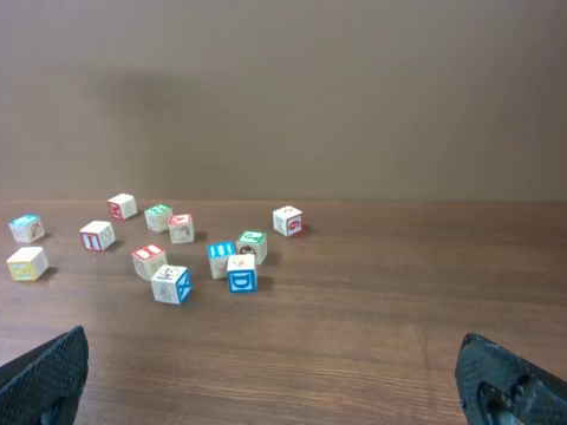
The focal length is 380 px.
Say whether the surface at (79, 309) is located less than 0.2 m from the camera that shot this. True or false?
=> False
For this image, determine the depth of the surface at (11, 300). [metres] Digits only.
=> 0.424
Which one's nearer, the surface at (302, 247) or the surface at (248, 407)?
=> surface at (248, 407)
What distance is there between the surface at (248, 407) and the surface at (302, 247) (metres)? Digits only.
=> 0.239
